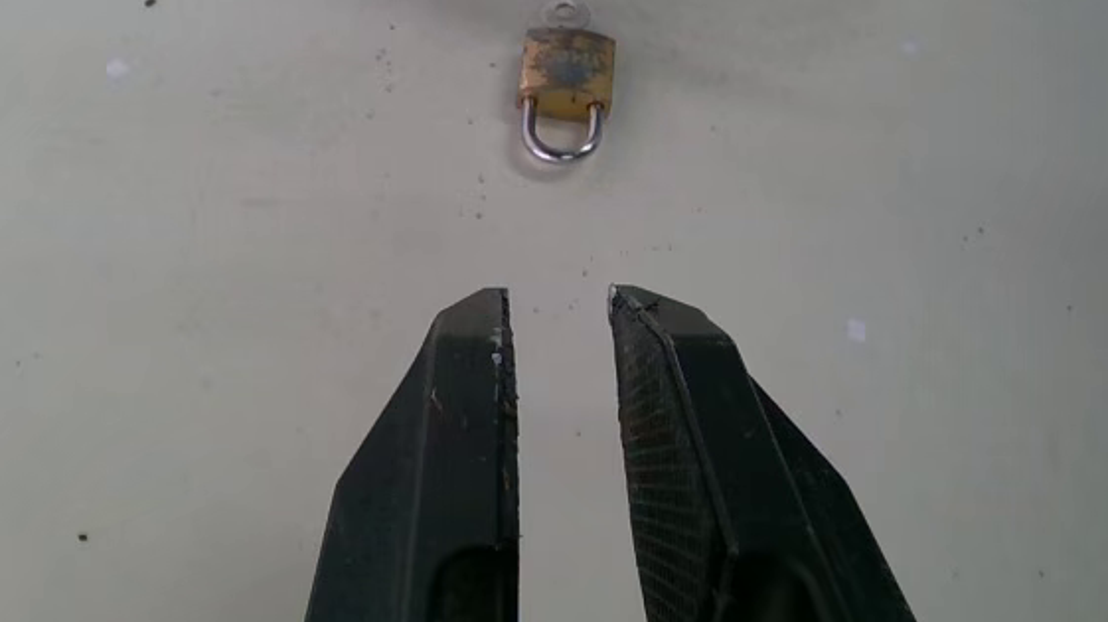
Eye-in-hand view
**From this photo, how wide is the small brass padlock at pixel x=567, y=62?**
It measures about 22 millimeters.

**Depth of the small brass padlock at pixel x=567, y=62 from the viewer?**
Roughly 190 millimeters.

